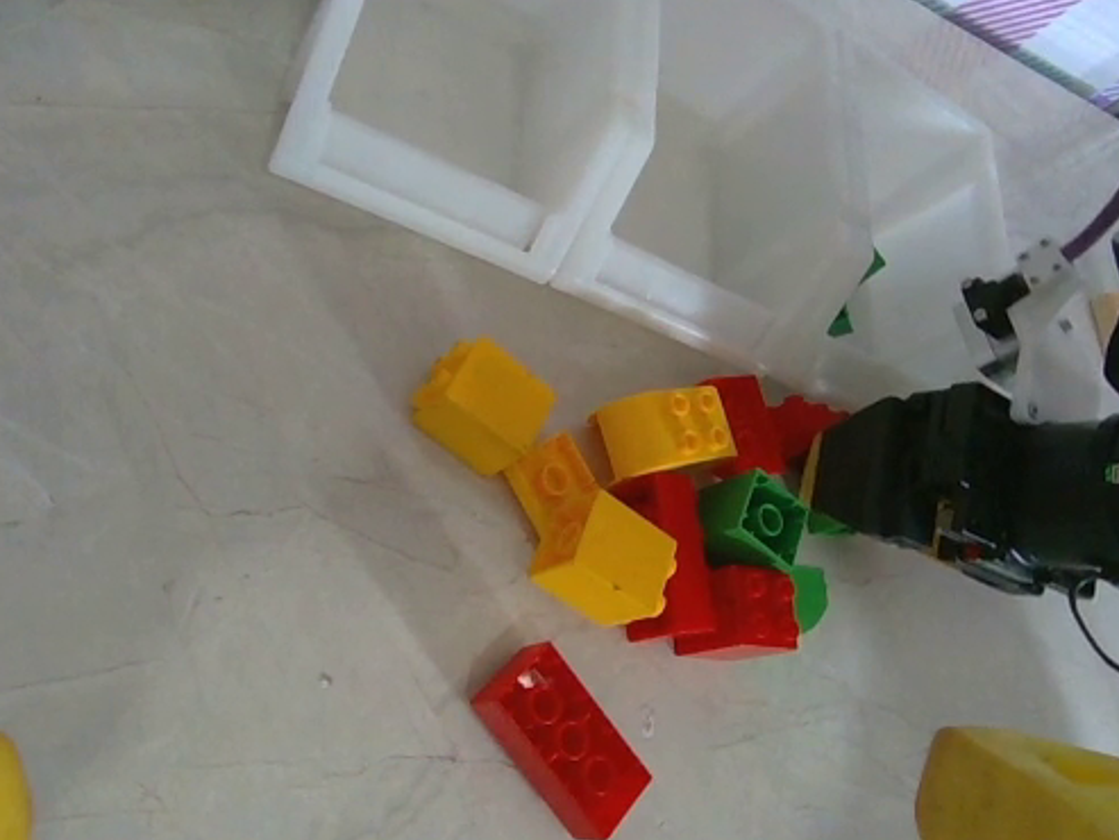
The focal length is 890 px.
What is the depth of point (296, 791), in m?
0.28
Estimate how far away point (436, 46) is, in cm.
41.6
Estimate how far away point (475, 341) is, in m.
0.34
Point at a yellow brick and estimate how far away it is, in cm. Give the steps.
Pixel: (484, 405)
Opposite edges: (433, 367), (531, 441)
Span in the image = sqrt((531 - 433)^2 + (441 - 367)^2) = 123 px
Physical span ≈ 4.6 cm
Distance = focal length * physical span / span in the image = 890 * 4.6 / 123 = 33.3 cm
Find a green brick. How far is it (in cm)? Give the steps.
Pixel: (752, 518)
Opposite edges: (701, 515), (805, 522)
Span in the image = sqrt((805 - 701)^2 + (522 - 515)^2) = 104 px
Physical span ≈ 4.4 cm
Distance = focal length * physical span / span in the image = 890 * 4.4 / 104 = 37.7 cm
